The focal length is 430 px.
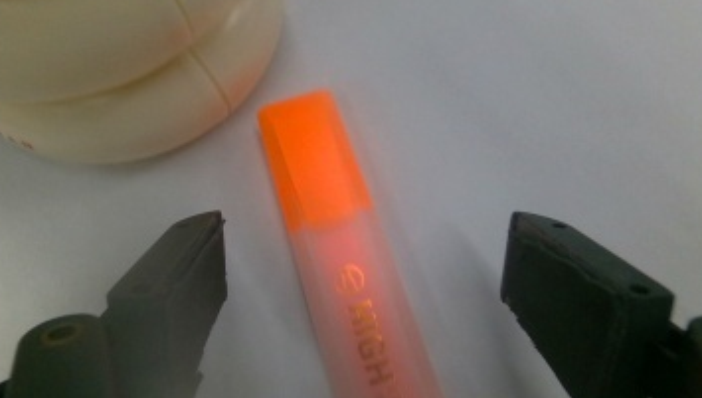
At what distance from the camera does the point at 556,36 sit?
0.147 meters

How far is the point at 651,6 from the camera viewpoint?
15.1cm

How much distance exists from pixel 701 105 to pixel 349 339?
12.8 cm

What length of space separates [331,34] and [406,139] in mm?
47

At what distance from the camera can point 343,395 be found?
0.352ft

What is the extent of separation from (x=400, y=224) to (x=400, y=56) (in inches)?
2.29

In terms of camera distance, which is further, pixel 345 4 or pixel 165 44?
pixel 345 4

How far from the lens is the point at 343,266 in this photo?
10.9 centimetres

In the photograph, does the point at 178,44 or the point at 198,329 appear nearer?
the point at 198,329

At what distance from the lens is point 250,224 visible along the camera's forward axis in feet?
0.409

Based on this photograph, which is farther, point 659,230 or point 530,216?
point 659,230

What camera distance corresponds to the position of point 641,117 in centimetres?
13.6

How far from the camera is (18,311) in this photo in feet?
0.380

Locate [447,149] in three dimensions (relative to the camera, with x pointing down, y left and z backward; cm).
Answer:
(-1.5, -2.9, -13.3)

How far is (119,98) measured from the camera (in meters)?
0.102

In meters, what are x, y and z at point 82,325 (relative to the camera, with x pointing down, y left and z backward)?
(0.019, 0.040, -0.060)

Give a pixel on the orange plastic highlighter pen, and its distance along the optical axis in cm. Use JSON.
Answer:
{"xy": [352, 272], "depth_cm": 10.9}
